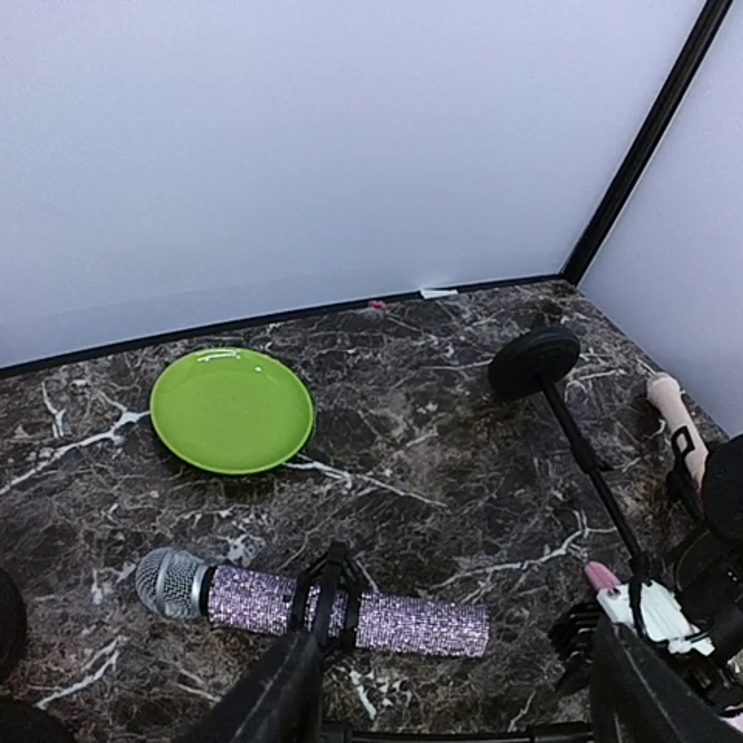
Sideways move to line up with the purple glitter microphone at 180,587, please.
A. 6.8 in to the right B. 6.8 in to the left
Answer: B.
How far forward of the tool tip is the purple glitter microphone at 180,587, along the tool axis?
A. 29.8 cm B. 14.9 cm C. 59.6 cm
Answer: B.
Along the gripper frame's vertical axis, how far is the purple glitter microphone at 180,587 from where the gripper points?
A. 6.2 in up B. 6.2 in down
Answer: B.
